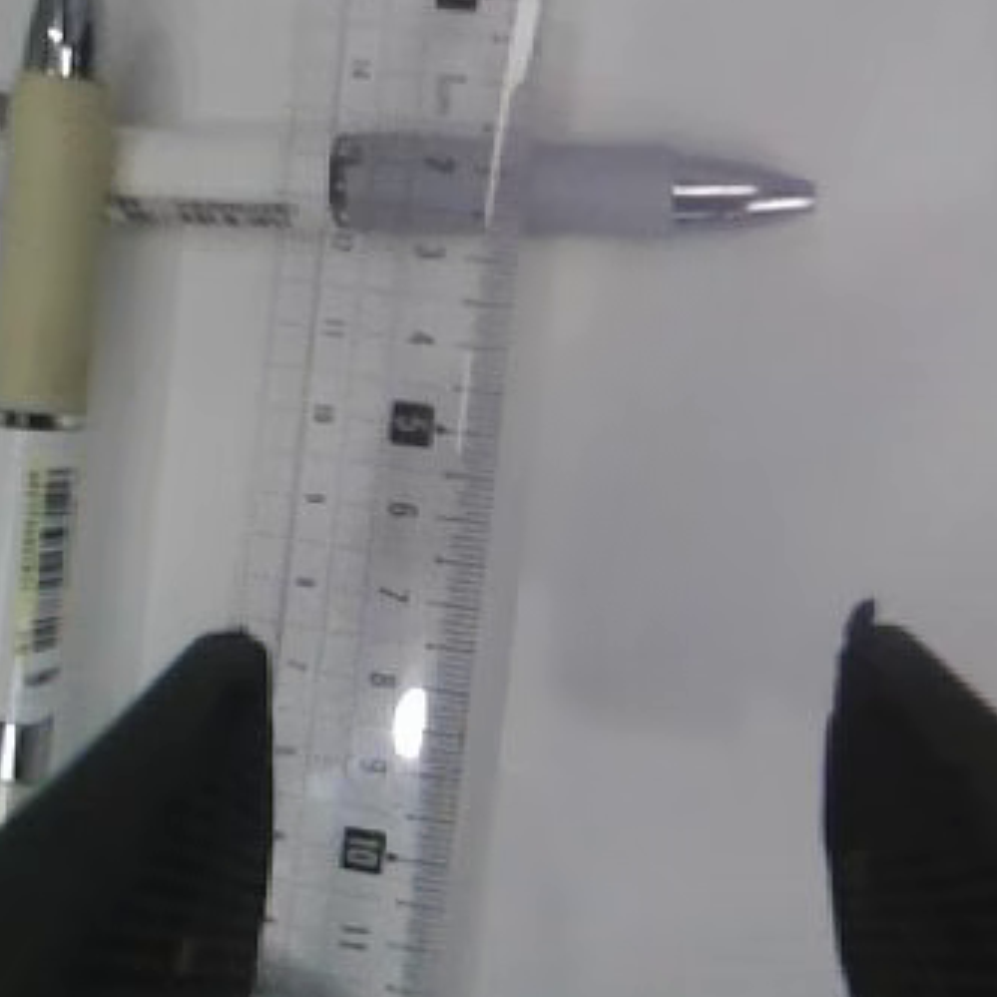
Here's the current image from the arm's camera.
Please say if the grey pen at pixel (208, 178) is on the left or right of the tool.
Left.
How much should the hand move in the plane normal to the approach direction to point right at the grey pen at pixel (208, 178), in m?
Left by 0.040 m, up by 0.029 m.
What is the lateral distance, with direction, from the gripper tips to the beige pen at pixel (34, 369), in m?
Left by 0.057 m.
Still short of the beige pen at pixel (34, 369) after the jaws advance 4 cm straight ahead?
Yes.
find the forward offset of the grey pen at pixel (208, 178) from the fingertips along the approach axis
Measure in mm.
68 mm.
